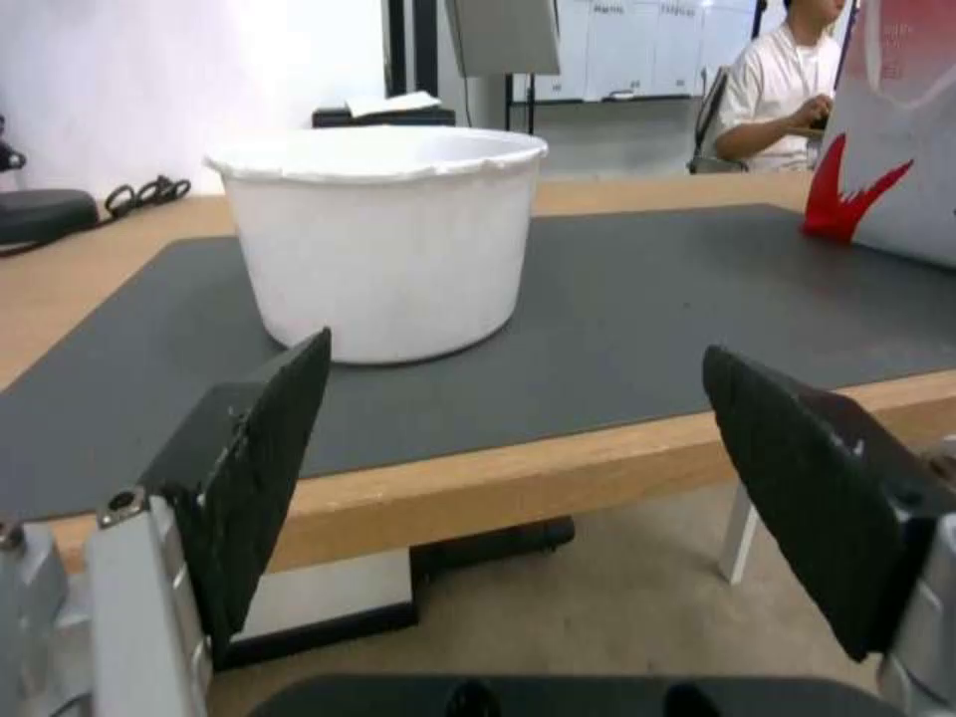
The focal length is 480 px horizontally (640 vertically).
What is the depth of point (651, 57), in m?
2.92
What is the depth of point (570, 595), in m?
1.19
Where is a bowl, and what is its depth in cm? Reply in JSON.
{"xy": [378, 250], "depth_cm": 27.5}
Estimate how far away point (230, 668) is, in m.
1.03
